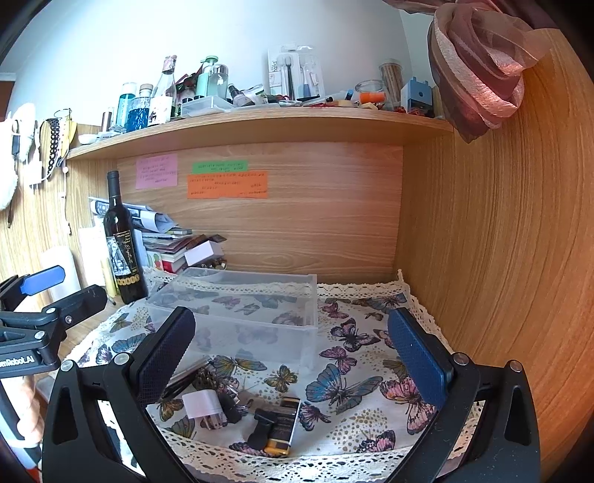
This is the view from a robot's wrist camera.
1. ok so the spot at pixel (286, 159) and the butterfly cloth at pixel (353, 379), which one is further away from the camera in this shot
the spot at pixel (286, 159)
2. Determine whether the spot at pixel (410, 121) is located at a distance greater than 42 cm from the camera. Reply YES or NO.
NO
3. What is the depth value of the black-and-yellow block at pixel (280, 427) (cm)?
roughly 18.2 cm
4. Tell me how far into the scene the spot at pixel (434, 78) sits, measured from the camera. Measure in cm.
roughly 15.2 cm
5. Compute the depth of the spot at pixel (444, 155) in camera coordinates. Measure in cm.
roughly 28.9 cm
